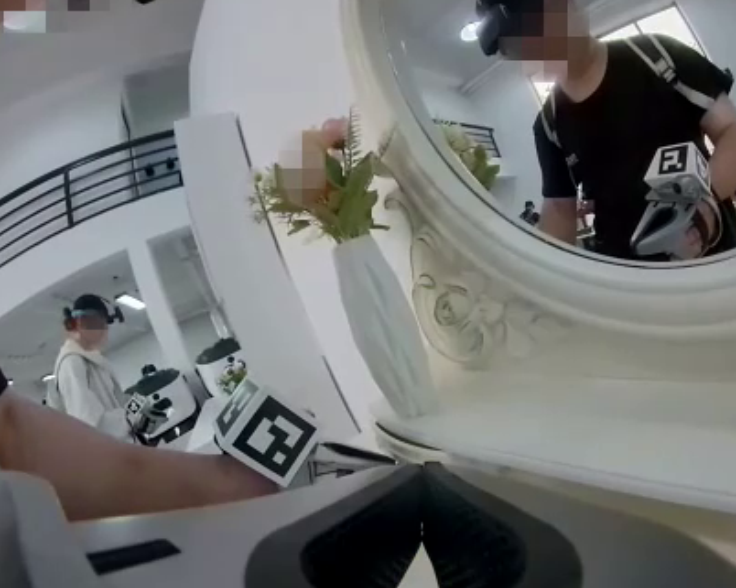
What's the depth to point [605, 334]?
about 0.184m
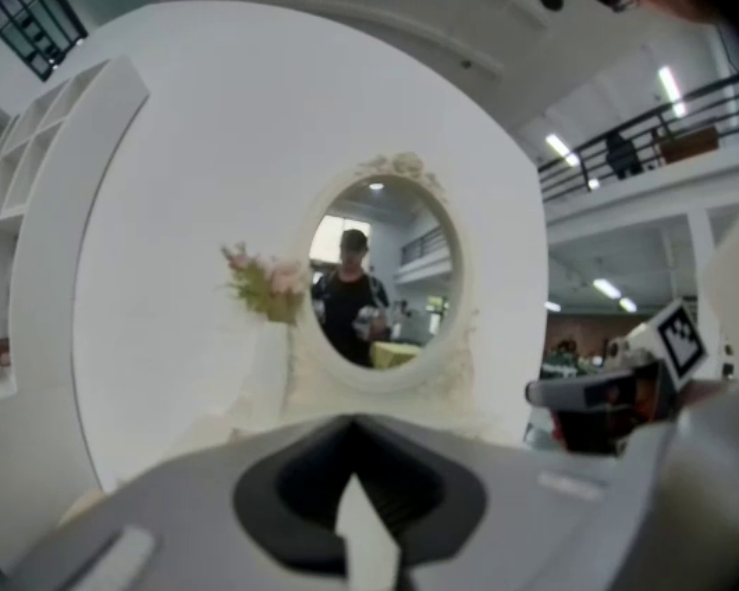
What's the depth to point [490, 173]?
about 0.740m
